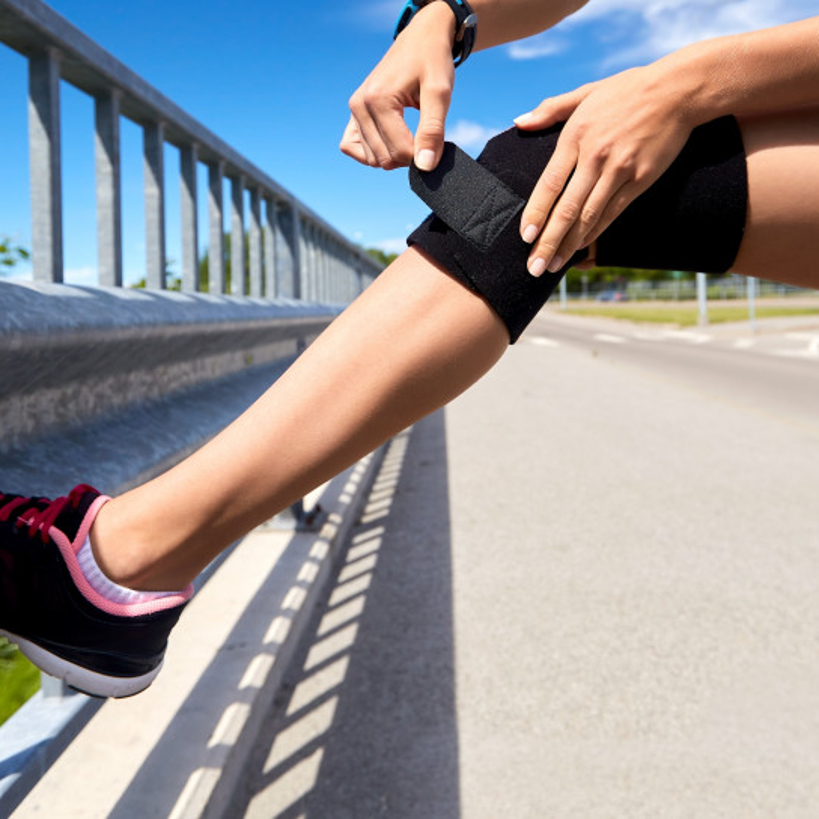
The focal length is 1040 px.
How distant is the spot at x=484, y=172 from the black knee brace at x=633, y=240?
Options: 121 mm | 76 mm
121 mm

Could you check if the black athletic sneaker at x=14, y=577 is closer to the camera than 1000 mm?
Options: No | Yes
Yes

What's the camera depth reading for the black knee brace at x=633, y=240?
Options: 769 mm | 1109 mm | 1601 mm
769 mm

